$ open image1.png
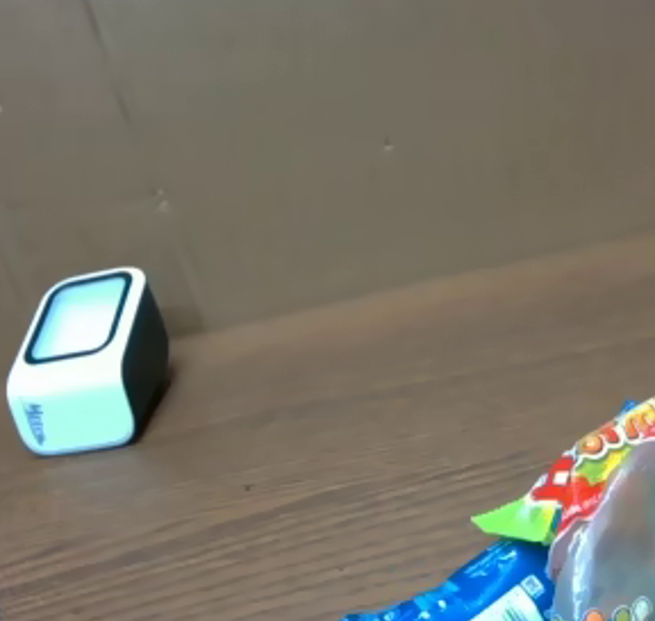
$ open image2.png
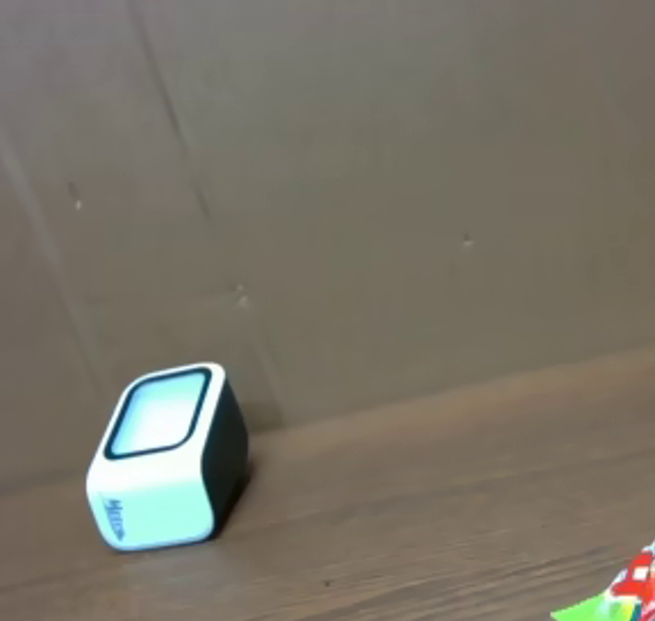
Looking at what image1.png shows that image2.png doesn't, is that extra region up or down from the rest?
Down
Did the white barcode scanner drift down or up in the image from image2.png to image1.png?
Up
